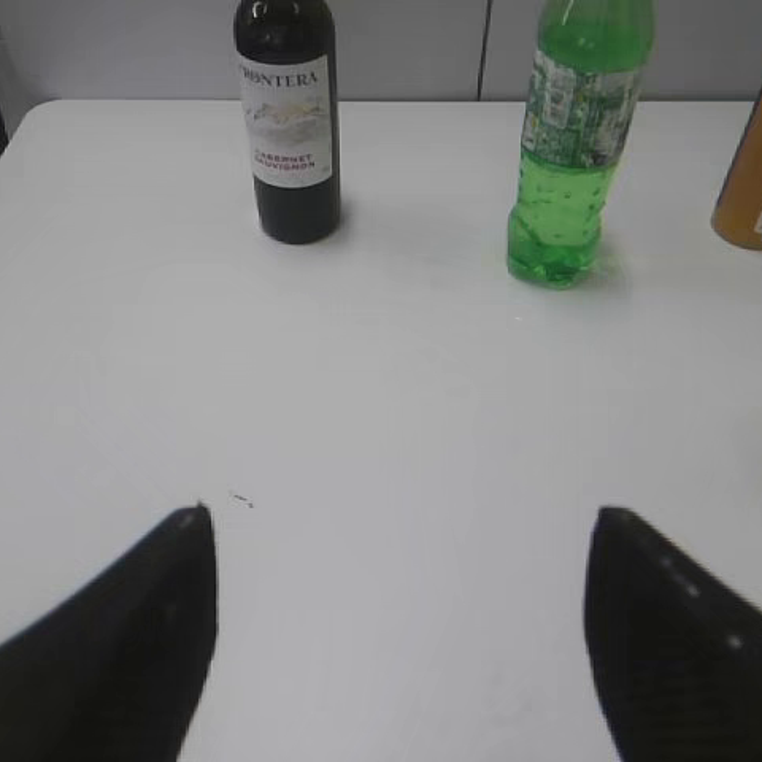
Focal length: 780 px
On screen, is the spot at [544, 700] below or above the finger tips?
below
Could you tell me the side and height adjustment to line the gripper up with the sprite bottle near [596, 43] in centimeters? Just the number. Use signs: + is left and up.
-10.4, 8.3
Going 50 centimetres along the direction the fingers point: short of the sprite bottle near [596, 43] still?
no
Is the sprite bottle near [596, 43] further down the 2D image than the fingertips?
no
